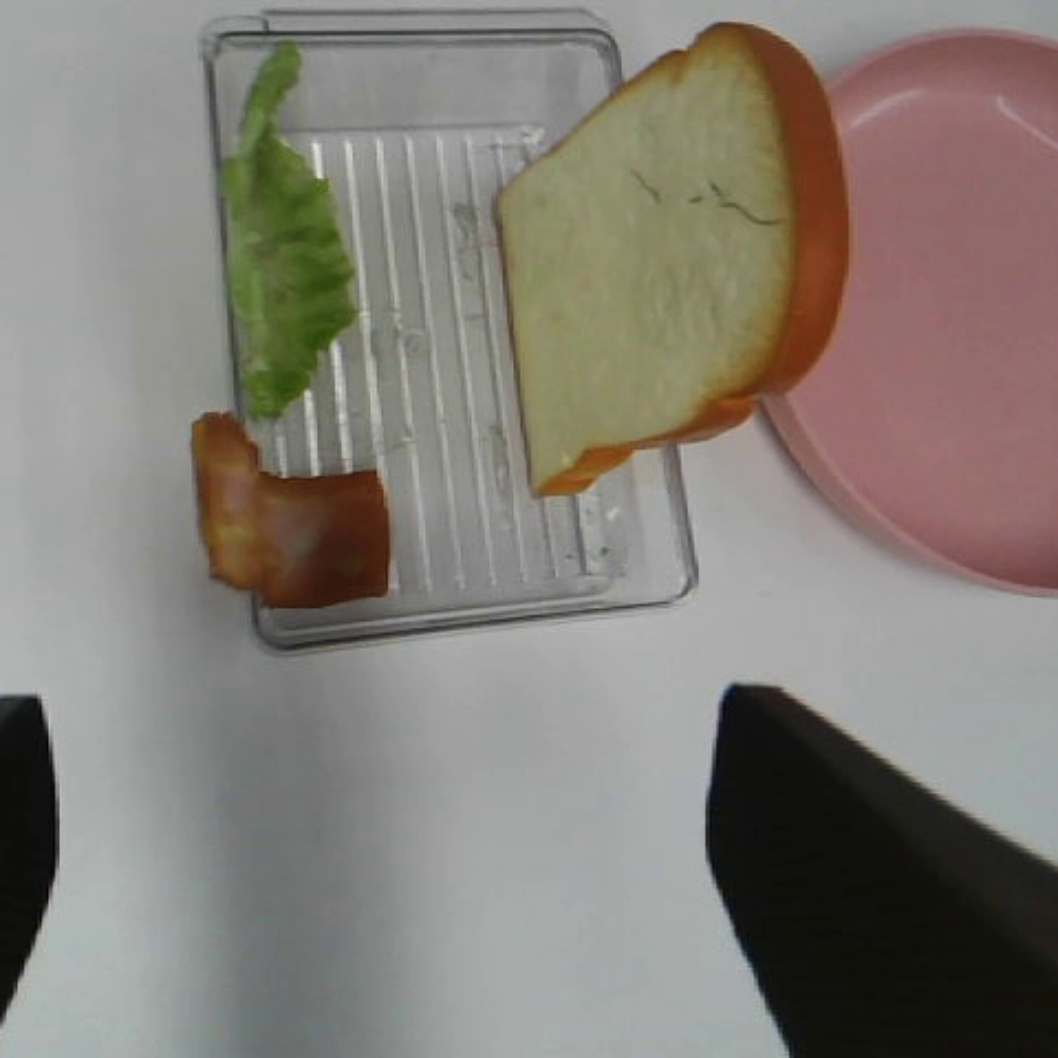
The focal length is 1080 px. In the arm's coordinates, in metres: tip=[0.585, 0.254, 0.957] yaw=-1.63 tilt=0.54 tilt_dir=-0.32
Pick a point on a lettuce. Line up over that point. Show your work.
Lettuce: at (287, 263)
Spot straight below the gripper: (248, 693)
Offset right in the image ≈ 0.009 m
Offset up in the image ≈ 0.142 m
Image right, in the arm's axes = (cos(yaw), sin(yaw)) = (cos(-1.63), sin(-1.63)) = (-0.059, -0.998)
Image up, in the arm's axes = (-sin(yaw), cos(yaw)) = (0.998, -0.059)
Move = offset right × image right + offset up × image up = 0.009 × (-0.059, -0.998) + 0.142 × (0.998, -0.059) = (0.141, -0.017) m
Goal = tip + move = (0.585, 0.254) + (0.141, -0.017) = (0.726, 0.237) m
Distance to move = √(0.141² + (-0.017)²) = 0.142 m
Lined up before moving (within 0.02 m)? 0.142 ≥ 0.02, so no
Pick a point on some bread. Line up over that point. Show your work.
Bread: at (675, 243)
Spot straight below the gripper: (248, 693)
Offset right in the image ≈ 0.104 m
Offset up in the image ≈ 0.122 m
Image right, in the arm's axes = (cos(yaw), sin(yaw)) = (cos(-1.63), sin(-1.63)) = (-0.059, -0.998)
Image up, in the arm's axes = (-sin(yaw), cos(yaw)) = (0.998, -0.059)
Move = offset right × image right + offset up × image up = 0.104 × (-0.059, -0.998) + 0.122 × (0.998, -0.059) = (0.116, -0.111) m
Goal = tip + move = (0.585, 0.254) + (0.116, -0.111) = (0.701, 0.143) m
Distance to move = √(0.116² + (-0.111)²) = 0.161 m
Lined up before moving (within 0.02 m)? 0.161 ≥ 0.02, so no
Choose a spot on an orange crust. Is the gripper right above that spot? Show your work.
Orange crust: at (796, 89)
Spot straight below the gripper: (248, 693)
Offset right in the image ≈ 0.117 m
Offset up in the image ≈ 0.146 m
Image right, in the arm's axes = (cos(yaw), sin(yaw)) = (cos(-1.63), sin(-1.63)) = (-0.059, -0.998)
Image up, in the arm's axes = (-sin(yaw), cos(yaw)) = (0.998, -0.059)
Move = offset right × image right + offset up × image up = 0.117 × (-0.059, -0.998) + 0.146 × (0.998, -0.059) = (0.139, -0.125) m
Goal = tip + move = (0.585, 0.254) + (0.139, -0.125) = (0.724, 0.129) m
Distance to move = √(0.139² + (-0.125)²) = 0.187 m
Lined up (within 0.02 m)? 0.187 ≥ 0.02, so no
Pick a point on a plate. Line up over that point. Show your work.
Plate: at (940, 419)
Spot straight below the gripper: (248, 693)
Offset right in the image ≈ 0.247 m
Offset up in the image ≈ 0.100 m
Image right, in the arm's axes = (cos(yaw), sin(yaw)) = (cos(-1.63), sin(-1.63)) = (-0.059, -0.998)
Image up, in the arm's axes = (-sin(yaw), cos(yaw)) = (0.998, -0.059)
Move = offset right × image right + offset up × image up = 0.247 × (-0.059, -0.998) + 0.100 × (0.998, -0.059) = (0.085, -0.252) m
Goal = tip + move = (0.585, 0.254) + (0.085, -0.252) = (0.670, 0.002) m
Distance to move = √(0.085² + (-0.252)²) = 0.266 m
Lined up before moving (within 0.02 m)? 0.266 ≥ 0.02, so no
